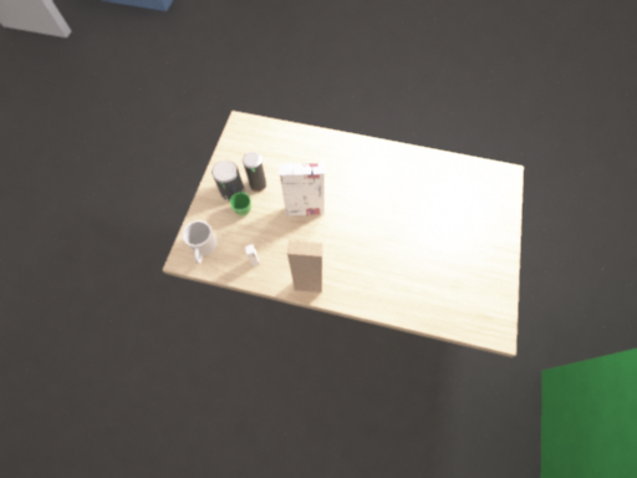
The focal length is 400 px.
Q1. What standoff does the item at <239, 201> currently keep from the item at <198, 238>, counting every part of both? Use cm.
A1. 8.1

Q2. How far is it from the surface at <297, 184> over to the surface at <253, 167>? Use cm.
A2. 15.2

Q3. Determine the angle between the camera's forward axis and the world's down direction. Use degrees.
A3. 25

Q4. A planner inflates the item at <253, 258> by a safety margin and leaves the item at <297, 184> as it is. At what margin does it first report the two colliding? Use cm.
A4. 14.9

